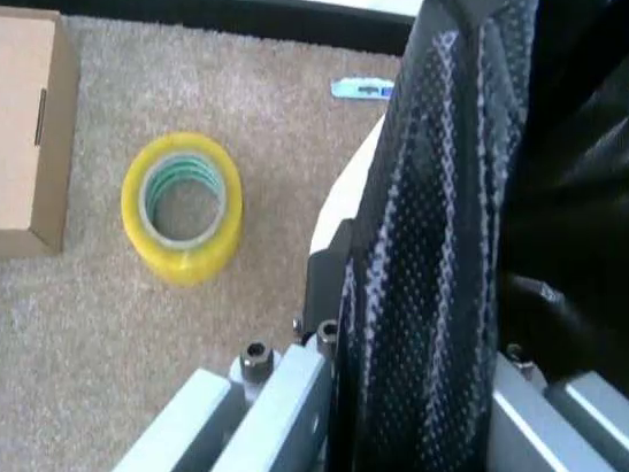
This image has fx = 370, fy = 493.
[request] Please determine whether the spot at (x=171, y=7) is closer to the camera than the spot at (x=135, y=319).
[reply] No
[request] Checking: how far is the spot at (x=400, y=248) from my camera right now?
[reply] 75 mm
[request] What's the depth of the spot at (x=20, y=31) in this frame?
[reply] 396 mm
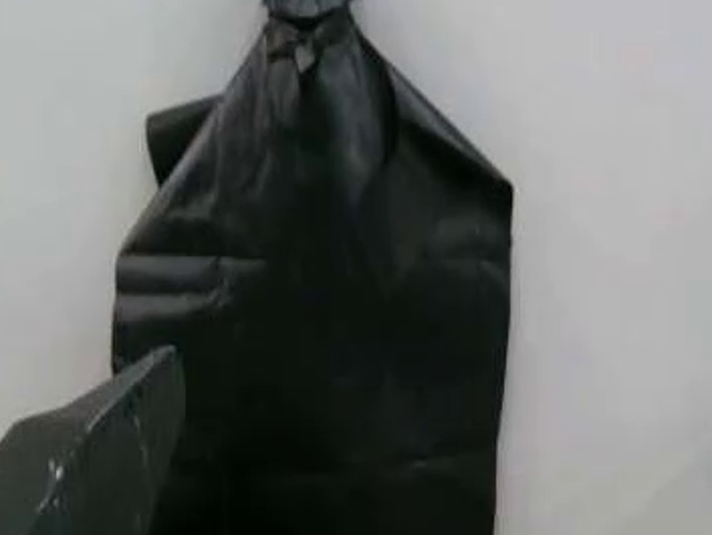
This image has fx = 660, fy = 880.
[request] Checking: how far is the spot at (x=579, y=219) from my camera right now?
[reply] 496 mm
[request] What's the depth of the spot at (x=479, y=17) in this frame?
[reply] 479 mm
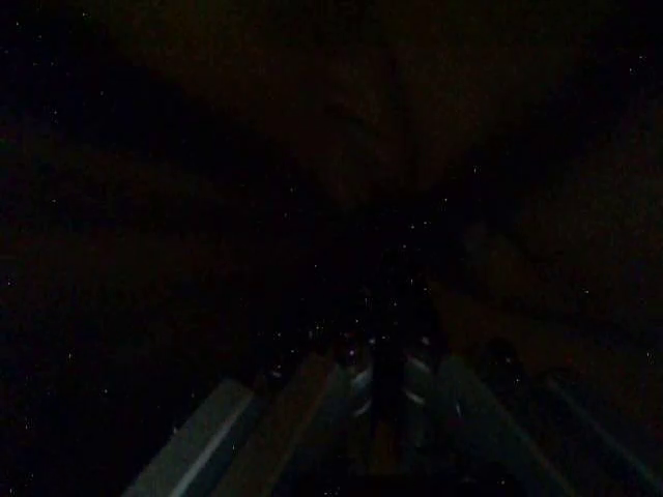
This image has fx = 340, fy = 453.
[request] Checking: how far is the spot at (x=392, y=313) from my camera right now?
[reply] 98 mm
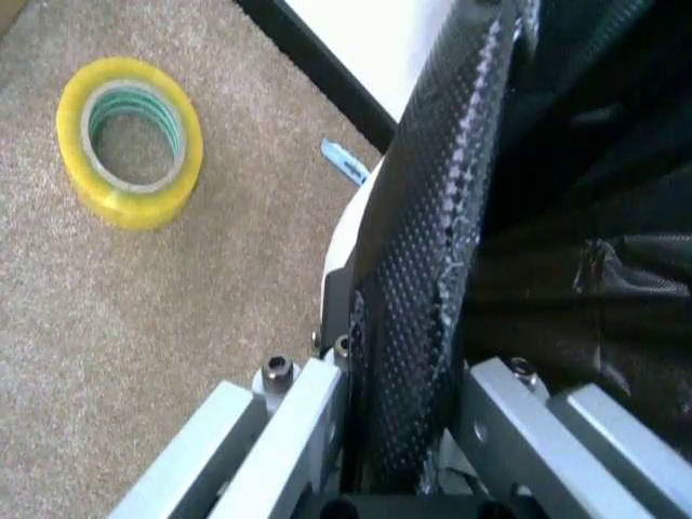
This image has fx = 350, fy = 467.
[request] Checking: how far is the spot at (x=601, y=408) from my camera right now?
[reply] 76 mm
